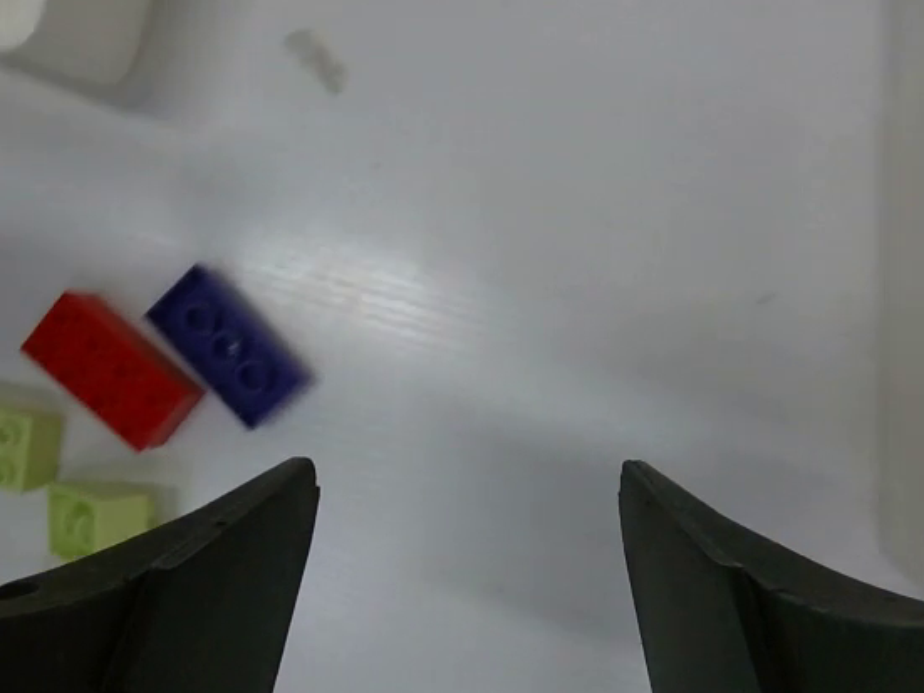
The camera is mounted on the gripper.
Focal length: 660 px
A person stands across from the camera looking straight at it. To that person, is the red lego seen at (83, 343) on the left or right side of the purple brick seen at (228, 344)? right
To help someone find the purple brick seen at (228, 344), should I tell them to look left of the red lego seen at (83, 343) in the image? no
